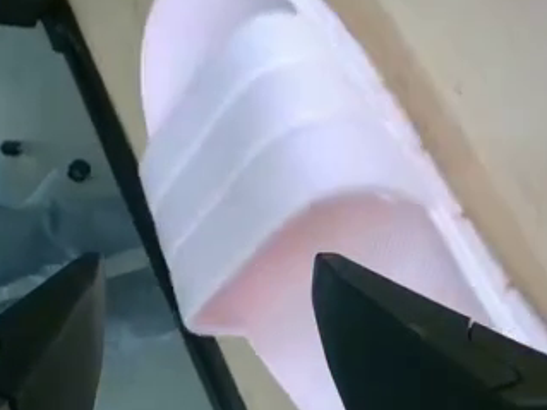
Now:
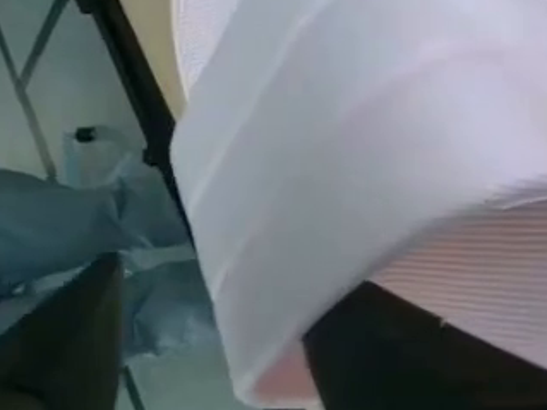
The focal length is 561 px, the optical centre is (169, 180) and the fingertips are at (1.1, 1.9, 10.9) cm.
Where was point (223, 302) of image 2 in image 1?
[181, 260]
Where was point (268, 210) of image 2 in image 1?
[211, 198]
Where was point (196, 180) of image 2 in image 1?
[159, 184]
